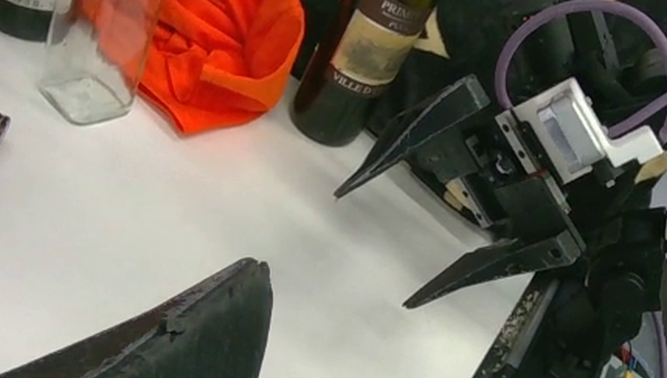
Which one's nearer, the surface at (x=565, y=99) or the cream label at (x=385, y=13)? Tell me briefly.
It looks like the surface at (x=565, y=99) is nearer.
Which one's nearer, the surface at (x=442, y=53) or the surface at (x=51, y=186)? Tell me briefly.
It looks like the surface at (x=51, y=186) is nearer.
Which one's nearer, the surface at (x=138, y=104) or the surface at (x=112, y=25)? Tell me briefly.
It looks like the surface at (x=112, y=25) is nearer.
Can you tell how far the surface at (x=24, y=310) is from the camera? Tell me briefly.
That's 44.4 cm.
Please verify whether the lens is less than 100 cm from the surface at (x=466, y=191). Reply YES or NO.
YES.
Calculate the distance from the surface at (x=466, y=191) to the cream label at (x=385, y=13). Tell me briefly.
That's roughly 17.5 cm.
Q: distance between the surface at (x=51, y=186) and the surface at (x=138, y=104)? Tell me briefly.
Close to 11.8 cm.
